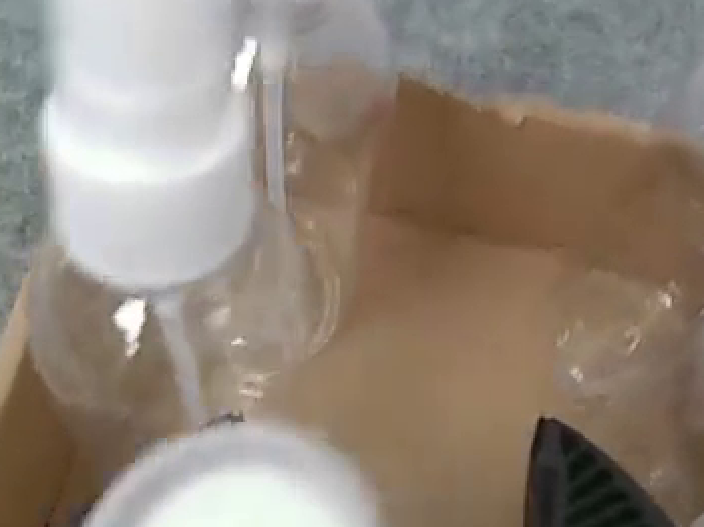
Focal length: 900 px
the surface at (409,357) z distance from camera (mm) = 240
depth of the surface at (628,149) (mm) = 218
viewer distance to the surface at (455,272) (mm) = 254
